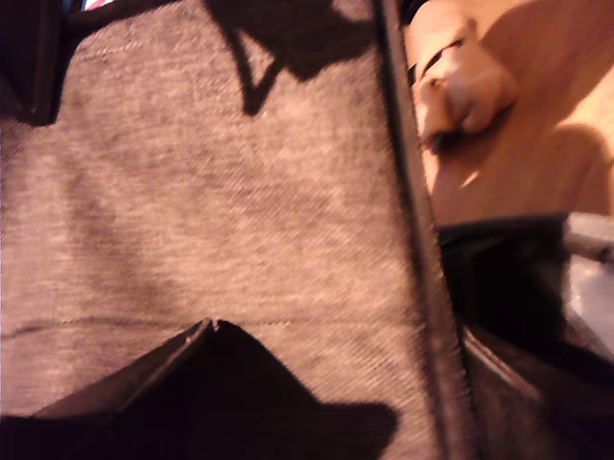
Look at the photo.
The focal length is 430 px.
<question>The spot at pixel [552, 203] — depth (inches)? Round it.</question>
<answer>The camera is 11 in from the spot at pixel [552, 203].</answer>
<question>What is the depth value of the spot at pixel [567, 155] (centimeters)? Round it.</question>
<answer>28 cm, roughly.</answer>
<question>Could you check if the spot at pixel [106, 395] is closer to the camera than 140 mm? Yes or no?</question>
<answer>yes</answer>
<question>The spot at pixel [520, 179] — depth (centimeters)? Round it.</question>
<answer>30 cm or so.</answer>
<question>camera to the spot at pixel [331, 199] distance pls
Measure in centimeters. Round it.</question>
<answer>Close to 13 cm.</answer>
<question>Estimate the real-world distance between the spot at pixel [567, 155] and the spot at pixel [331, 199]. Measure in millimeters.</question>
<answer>~226 mm</answer>
